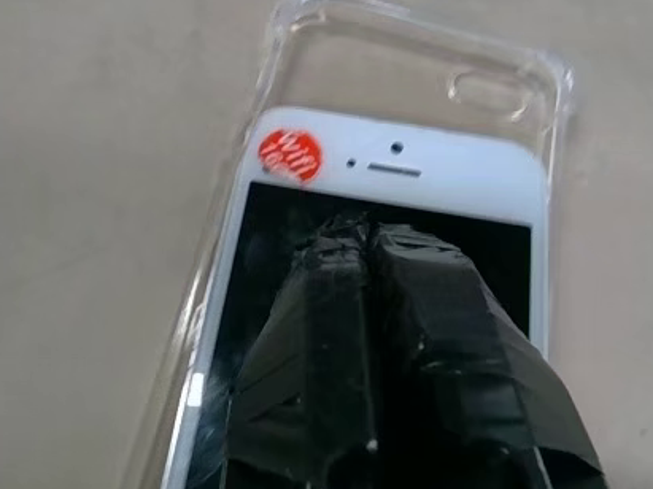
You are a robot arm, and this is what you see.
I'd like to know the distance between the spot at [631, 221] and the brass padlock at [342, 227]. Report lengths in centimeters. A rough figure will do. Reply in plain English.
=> There isn't a brass padlock in this view.
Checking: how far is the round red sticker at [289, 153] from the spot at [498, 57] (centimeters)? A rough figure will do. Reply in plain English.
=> The vector from the round red sticker at [289, 153] to the spot at [498, 57] has a length of 5 cm.
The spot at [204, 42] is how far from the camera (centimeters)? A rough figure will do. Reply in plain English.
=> The estimated depth of the spot at [204, 42] from the camera is 13 cm.
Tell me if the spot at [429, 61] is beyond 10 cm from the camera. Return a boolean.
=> true
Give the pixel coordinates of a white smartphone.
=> [397, 175]
